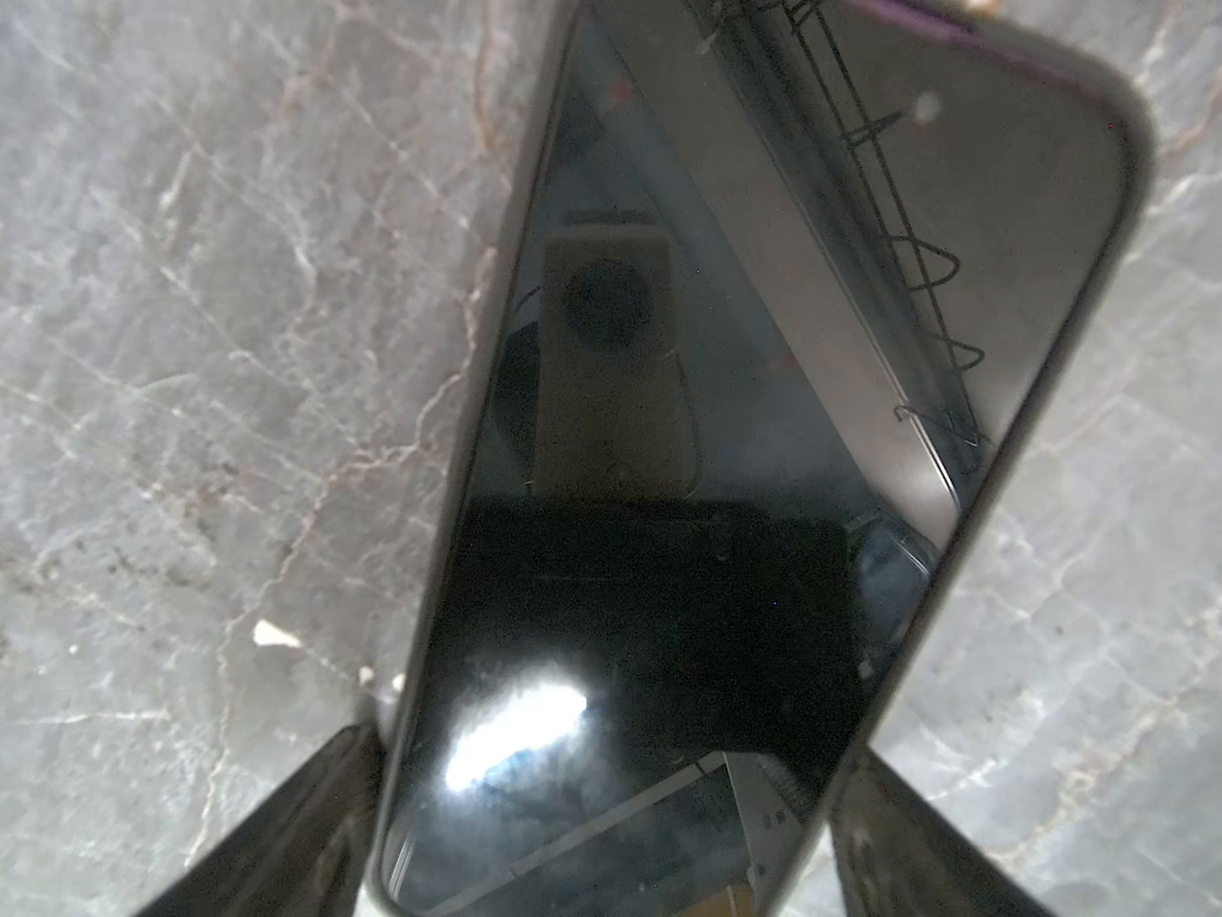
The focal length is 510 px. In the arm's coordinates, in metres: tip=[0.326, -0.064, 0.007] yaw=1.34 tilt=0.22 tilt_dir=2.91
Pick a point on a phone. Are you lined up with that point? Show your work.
Phone: at (745, 485)
Spot straight below the gripper: (607, 752)
Error right in the image ≈ 0.023 m
Error up in the image ≈ 0.048 m
Image right, in the arm's axes = (cos(yaw), sin(yaw)) = (cos(1.34), sin(1.34)) = (0.229, 0.973)
Image up, in the arm's axes = (-sin(yaw), cos(yaw)) = (-0.973, 0.229)
Move = error right × image right + error up × image up = 0.023 × (0.229, 0.973) + 0.048 × (-0.973, 0.229) = (-0.041, 0.033) m
Goal = tip + move = (0.326, -0.064) + (-0.041, 0.033) = (0.285, -0.031) m
Distance to move = √((-0.041)² + 0.033²) = 0.053 m
Lined up (within 0.02 m)? 0.053 ≥ 0.02, so no
